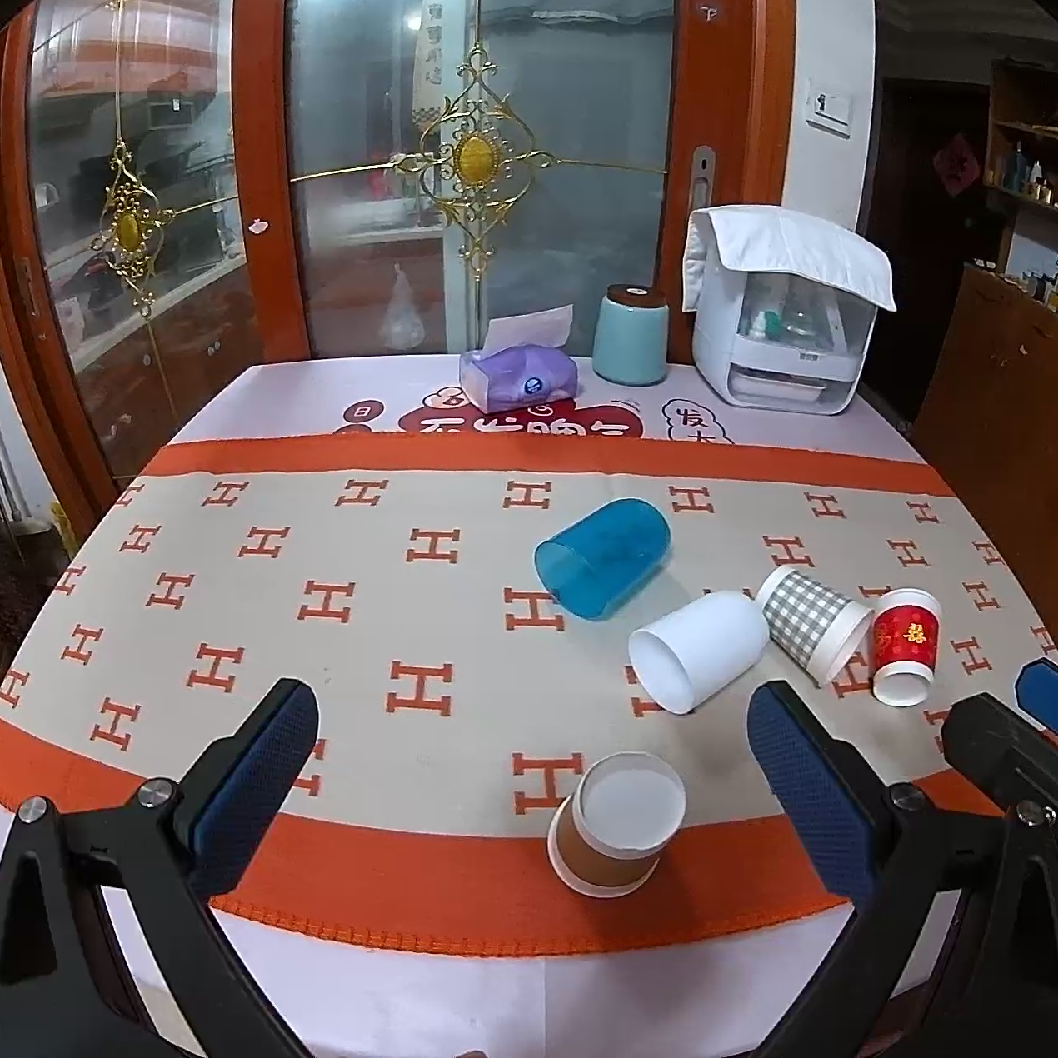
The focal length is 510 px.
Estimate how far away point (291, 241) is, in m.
0.66
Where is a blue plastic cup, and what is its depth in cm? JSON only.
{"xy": [596, 563], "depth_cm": 37.3}
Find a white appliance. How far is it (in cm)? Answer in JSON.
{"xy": [786, 292], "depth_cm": 59.1}
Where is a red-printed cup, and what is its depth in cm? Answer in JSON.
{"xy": [905, 627], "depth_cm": 31.9}
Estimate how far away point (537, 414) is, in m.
0.65
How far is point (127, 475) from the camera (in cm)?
110.0
